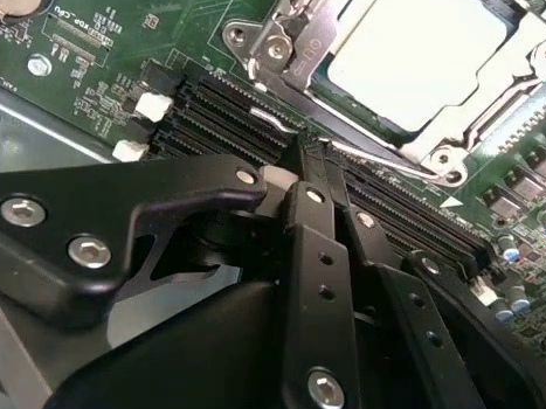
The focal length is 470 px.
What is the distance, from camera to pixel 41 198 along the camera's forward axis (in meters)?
0.07

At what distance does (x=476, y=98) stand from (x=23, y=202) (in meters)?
0.13

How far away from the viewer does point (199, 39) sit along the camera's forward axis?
14.8cm

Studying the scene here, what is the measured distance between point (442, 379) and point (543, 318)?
0.17 metres

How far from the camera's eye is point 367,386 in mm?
76

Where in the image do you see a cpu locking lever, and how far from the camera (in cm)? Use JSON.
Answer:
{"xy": [368, 153], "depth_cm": 16.9}

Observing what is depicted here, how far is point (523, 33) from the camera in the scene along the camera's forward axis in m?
0.13

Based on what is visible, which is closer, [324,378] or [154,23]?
[324,378]

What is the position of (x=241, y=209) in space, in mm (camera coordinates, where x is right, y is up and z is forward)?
(-7, -1, 107)

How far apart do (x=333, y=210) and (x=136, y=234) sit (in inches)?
2.11

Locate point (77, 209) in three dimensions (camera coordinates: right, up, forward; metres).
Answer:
(-0.032, -0.001, 0.076)

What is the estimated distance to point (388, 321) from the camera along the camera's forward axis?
0.292ft

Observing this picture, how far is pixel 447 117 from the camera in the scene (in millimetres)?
151

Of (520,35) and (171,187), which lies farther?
(520,35)

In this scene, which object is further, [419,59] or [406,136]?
[406,136]

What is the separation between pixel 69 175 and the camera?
0.08 metres

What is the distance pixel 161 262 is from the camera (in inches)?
4.13

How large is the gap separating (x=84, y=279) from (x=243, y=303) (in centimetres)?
2.7

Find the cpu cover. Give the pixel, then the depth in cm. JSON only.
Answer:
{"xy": [310, 34], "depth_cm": 13.8}
